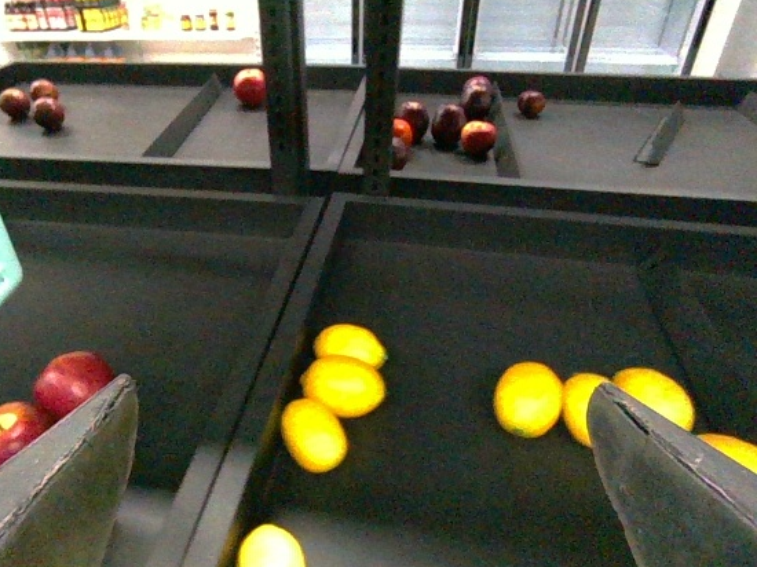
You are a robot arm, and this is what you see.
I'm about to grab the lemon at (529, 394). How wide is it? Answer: 0.068 meters
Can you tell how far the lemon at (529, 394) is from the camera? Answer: Maybe 0.575 meters.
